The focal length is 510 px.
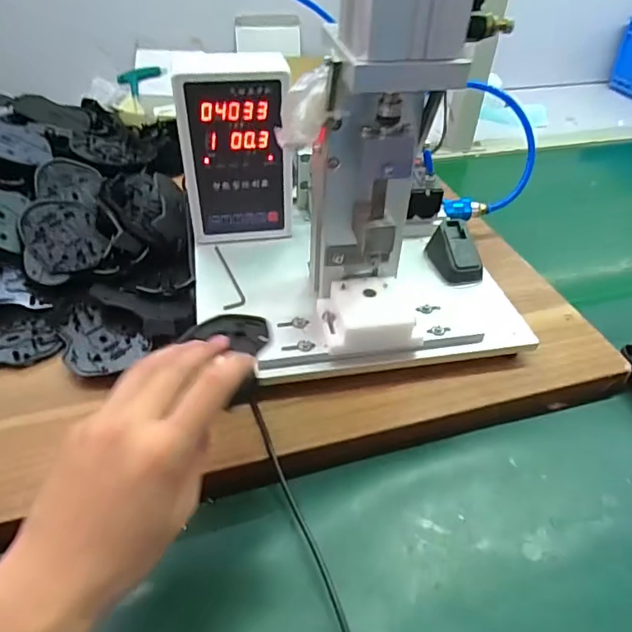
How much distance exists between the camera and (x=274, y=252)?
0.571 metres

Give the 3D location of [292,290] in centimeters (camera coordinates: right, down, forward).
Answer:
(-2.4, -2.5, 52.0)

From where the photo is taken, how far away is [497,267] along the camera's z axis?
600 millimetres

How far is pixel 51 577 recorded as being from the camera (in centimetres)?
23.8

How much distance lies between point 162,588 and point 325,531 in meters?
0.119

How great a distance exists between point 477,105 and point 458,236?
45.4 cm

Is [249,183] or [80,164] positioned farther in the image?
[80,164]

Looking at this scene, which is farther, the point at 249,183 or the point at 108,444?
the point at 249,183

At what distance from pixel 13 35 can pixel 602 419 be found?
3.937ft

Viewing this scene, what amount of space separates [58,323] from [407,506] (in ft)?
1.187

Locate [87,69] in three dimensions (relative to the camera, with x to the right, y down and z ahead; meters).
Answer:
(-0.508, -0.548, 1.139)

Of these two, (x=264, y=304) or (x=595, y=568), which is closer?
(x=595, y=568)

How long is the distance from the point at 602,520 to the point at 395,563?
16.8cm

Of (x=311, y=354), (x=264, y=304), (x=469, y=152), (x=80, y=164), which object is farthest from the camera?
(x=469, y=152)

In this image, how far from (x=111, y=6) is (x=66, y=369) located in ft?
3.122

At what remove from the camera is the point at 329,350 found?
431 millimetres

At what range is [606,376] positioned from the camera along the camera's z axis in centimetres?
47.3

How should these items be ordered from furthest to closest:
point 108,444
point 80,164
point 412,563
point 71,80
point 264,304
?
point 71,80 → point 80,164 → point 264,304 → point 412,563 → point 108,444

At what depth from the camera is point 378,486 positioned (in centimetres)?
40.7

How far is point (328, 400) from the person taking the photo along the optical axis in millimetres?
443

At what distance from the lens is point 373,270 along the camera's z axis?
478 mm

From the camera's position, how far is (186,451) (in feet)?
0.868

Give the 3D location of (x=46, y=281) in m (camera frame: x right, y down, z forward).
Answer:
(-0.275, -0.036, 0.523)
